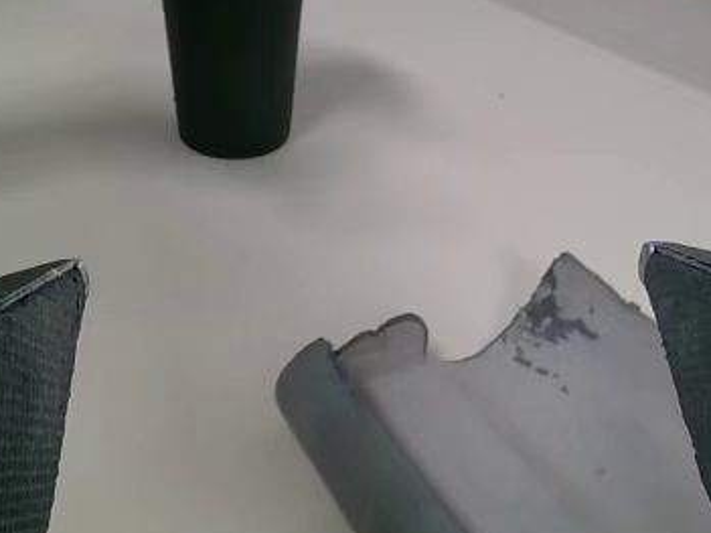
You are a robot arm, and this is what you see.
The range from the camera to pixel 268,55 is 37 centimeters.
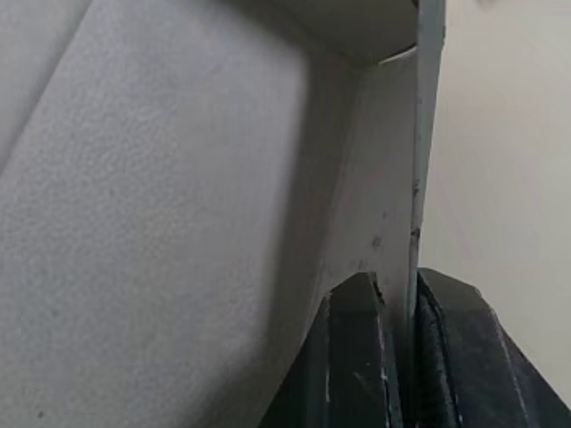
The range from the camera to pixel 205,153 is 12 centimeters.
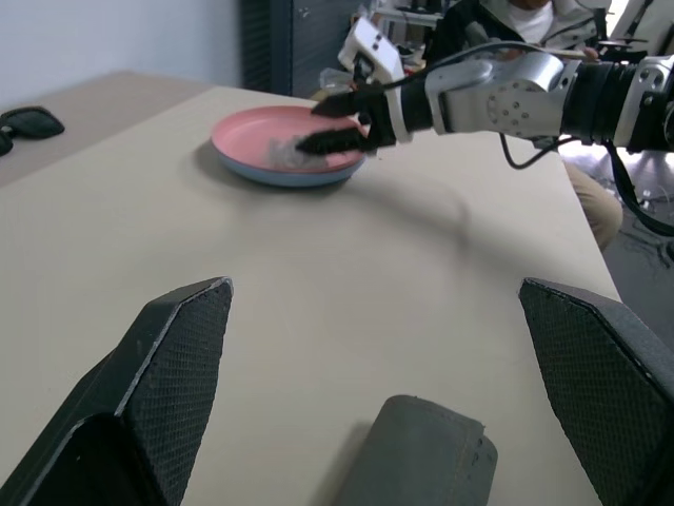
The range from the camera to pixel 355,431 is 23 centimeters.
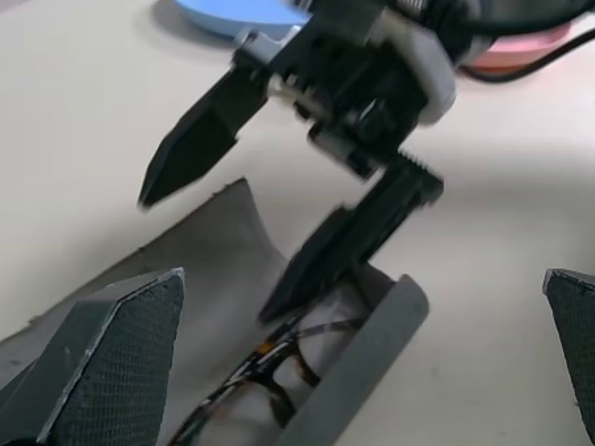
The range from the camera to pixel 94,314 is 7 centimeters.
